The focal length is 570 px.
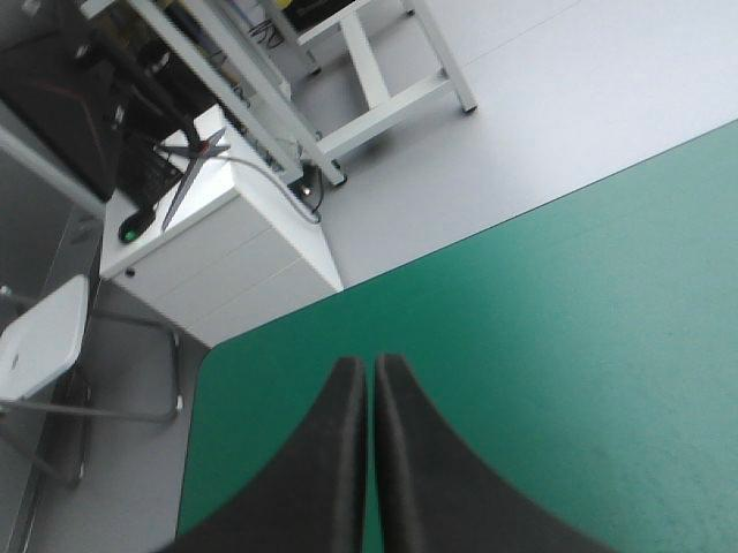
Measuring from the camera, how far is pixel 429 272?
0.598m

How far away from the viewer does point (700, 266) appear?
0.460 metres

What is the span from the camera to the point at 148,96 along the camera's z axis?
1.390 metres

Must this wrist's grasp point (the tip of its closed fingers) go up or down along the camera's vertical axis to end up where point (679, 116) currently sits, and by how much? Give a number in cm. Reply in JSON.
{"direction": "up", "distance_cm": 36.8}

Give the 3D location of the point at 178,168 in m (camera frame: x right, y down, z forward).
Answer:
(-0.489, -0.209, 1.503)

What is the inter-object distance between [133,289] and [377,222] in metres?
0.754

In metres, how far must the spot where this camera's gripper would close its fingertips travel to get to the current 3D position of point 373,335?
0.466

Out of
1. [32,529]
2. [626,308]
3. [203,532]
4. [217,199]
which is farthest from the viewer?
[32,529]

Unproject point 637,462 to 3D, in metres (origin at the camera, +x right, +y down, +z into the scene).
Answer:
(0.188, 0.148, 0.397)

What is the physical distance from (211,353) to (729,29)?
1.637 metres

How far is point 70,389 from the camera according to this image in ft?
7.632

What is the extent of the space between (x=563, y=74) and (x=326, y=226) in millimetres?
904

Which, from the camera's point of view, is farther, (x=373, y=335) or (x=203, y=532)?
(x=373, y=335)

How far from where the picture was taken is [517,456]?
1.438 ft

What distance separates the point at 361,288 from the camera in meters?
0.633

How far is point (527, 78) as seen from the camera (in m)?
1.891

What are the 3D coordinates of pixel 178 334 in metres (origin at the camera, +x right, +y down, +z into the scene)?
(-0.707, 0.330, 2.174)

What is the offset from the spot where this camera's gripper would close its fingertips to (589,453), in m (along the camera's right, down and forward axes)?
(0.161, 0.117, 0.295)

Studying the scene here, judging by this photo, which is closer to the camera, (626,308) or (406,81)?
(626,308)

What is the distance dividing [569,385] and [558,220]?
173mm

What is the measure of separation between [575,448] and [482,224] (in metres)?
1.211

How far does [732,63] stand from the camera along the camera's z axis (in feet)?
4.882

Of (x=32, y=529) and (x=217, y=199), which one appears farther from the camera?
(x=32, y=529)

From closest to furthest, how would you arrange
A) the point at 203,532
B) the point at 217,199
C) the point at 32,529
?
the point at 203,532, the point at 217,199, the point at 32,529

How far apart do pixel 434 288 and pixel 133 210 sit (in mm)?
1183

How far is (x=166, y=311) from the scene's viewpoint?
61.83 inches

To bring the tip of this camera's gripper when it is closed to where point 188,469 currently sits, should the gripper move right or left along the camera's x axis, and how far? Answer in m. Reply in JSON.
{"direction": "left", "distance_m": 0.184}
